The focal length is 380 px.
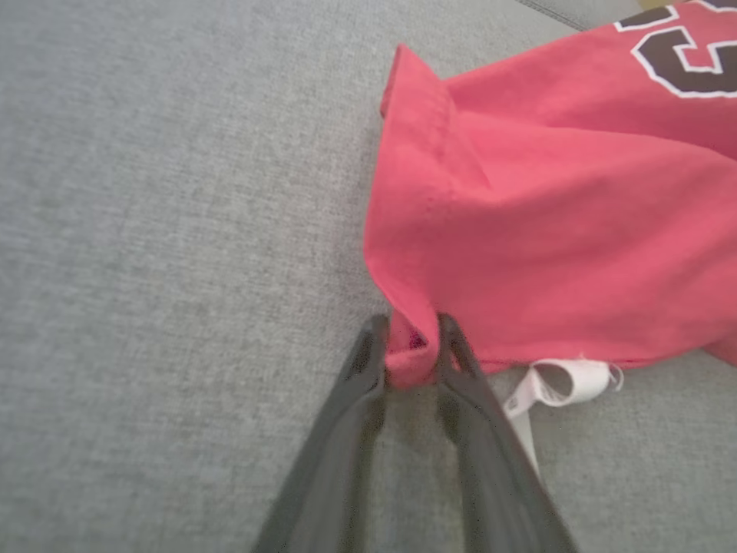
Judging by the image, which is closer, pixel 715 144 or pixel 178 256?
pixel 178 256

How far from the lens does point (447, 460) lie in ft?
0.298

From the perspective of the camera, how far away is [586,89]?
0.148 metres

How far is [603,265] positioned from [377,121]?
0.092 m

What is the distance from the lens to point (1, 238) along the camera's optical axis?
8.9cm

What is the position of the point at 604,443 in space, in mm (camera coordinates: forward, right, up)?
(103, 71, -50)

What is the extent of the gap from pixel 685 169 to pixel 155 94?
0.551 ft

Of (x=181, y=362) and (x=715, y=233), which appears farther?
(x=715, y=233)

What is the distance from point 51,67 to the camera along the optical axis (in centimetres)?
11.6

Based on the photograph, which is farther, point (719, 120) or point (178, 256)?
point (719, 120)

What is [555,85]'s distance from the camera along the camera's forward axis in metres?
0.152

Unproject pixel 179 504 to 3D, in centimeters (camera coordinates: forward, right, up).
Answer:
(7.6, -3.8, -4.6)

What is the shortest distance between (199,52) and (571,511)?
183mm

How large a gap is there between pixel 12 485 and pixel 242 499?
0.042 meters

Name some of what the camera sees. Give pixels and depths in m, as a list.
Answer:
- white label (555,380): 0.103 m

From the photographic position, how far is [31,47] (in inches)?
4.64

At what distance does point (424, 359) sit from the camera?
8.5cm

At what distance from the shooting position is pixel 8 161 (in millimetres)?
98
